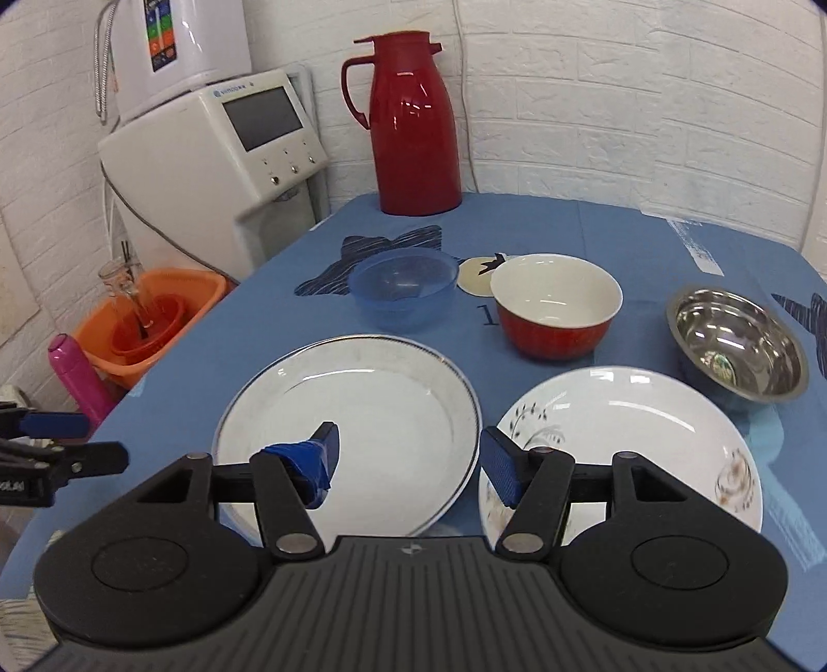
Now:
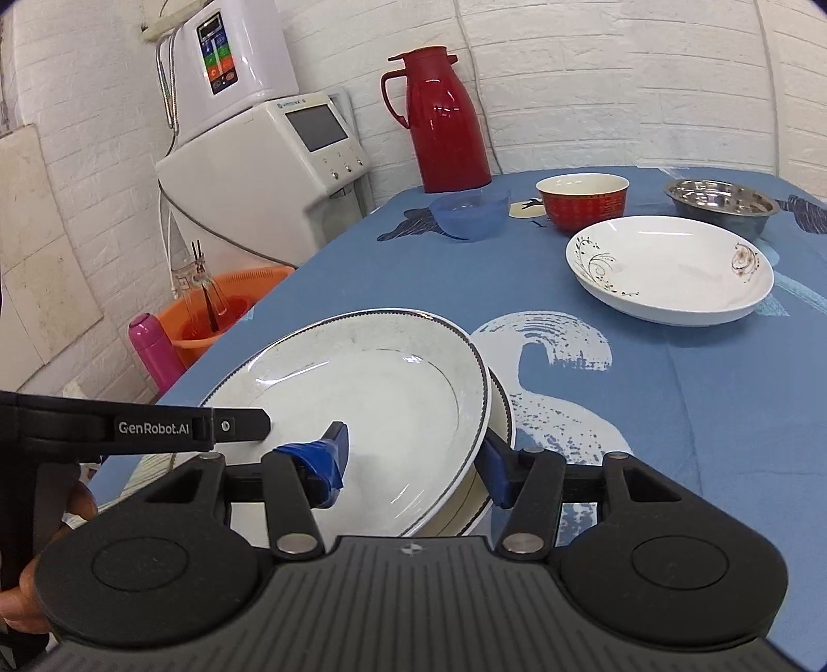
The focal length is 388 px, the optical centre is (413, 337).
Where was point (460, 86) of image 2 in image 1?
[439, 83]
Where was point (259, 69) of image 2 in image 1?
[202, 46]
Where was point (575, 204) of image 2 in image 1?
[535, 331]
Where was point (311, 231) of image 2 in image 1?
[246, 243]
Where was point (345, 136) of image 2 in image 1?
[299, 126]
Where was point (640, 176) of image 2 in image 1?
[642, 228]
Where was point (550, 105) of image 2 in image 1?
[550, 120]
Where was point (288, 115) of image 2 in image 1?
[226, 105]
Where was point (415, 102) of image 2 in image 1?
[381, 97]
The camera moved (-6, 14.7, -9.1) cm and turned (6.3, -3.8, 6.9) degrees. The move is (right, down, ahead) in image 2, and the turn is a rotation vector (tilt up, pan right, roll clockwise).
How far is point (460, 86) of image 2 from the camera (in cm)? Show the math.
In image 1: (439, 83)
Lens distortion: too large to triangulate
Depth by eye ≈ 61.5 cm
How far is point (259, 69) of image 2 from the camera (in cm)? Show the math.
In image 1: (202, 46)
Lens distortion: too large to triangulate
Depth by eye ≈ 57.3 cm
